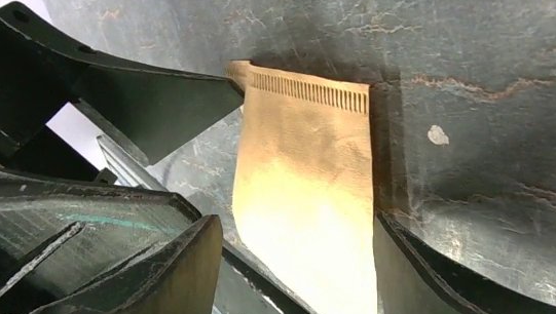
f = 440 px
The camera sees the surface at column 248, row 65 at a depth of 19.9 cm.
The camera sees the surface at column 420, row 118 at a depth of 12.8 cm.
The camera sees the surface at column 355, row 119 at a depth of 14.9 cm.
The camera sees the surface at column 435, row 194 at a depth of 13.6 cm.
